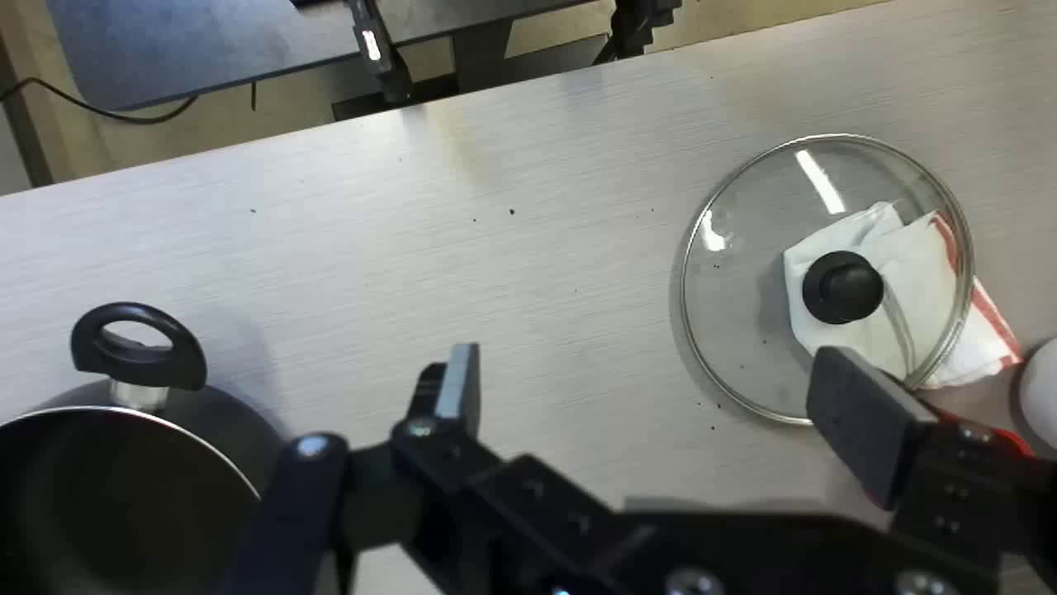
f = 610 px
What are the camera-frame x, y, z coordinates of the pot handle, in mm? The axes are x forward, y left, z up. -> (377, 257, -35)
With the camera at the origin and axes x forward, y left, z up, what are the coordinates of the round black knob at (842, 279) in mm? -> (493, -254, 16)
